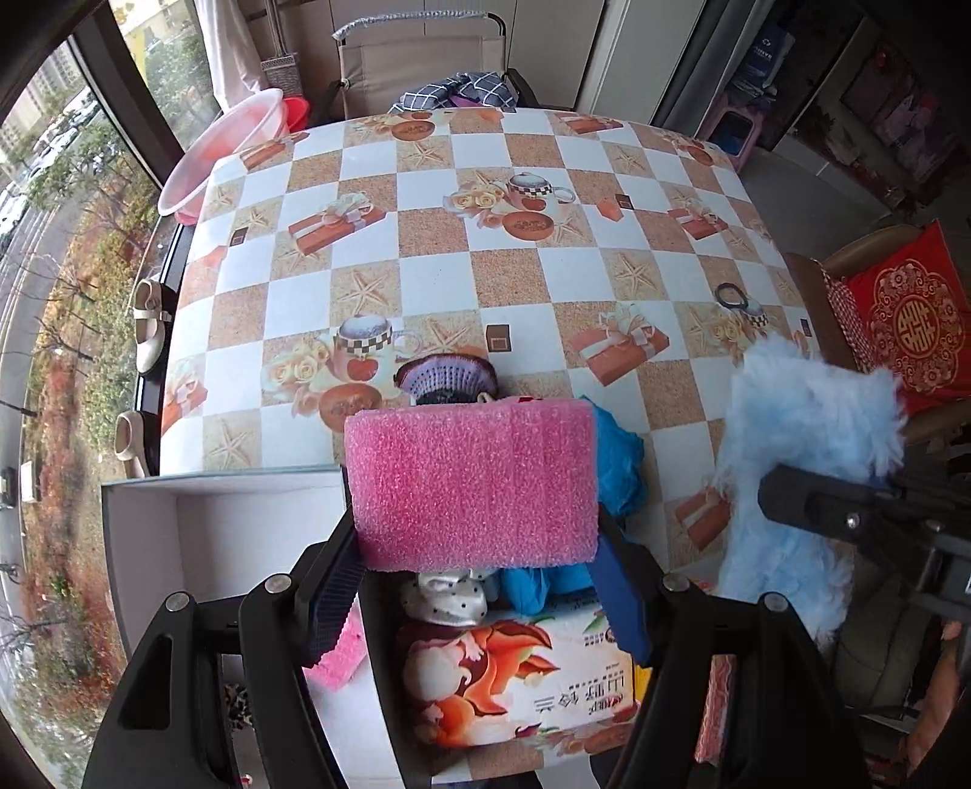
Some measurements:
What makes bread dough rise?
Yeast
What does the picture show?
It shows a gripper holding a pink block over a table with an open box, a brush and other small items, while another gripper holds something fluffy and light blue on the right.
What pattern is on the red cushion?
It has a round, ornate gold design with Chinese-style lettering in the middle.
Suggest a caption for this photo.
A black gripper holds up a pink sponge-like block above a cluttered table by a window.
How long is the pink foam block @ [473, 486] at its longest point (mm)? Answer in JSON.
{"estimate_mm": 67}
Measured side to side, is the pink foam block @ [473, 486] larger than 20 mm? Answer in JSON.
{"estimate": true}
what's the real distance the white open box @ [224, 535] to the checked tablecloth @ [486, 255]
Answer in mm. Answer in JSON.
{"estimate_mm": 343}
